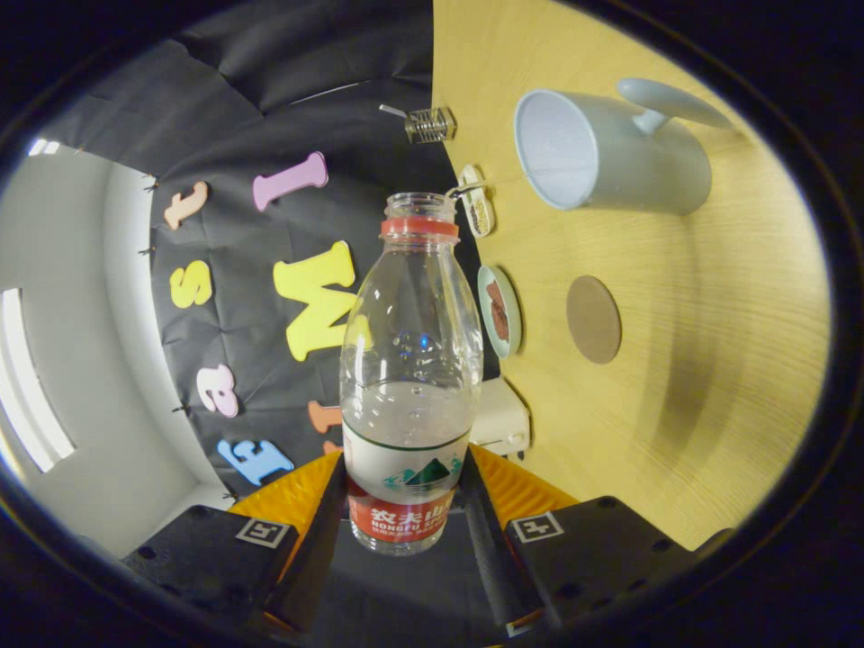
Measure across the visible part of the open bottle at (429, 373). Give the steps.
Real size ≈ 5.1 cm
Edge pixels: (340, 373), (481, 373)
Size in pixels = 481 − 340 = 141 px
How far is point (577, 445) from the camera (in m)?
0.331
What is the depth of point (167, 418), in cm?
131.5
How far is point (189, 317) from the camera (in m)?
1.017
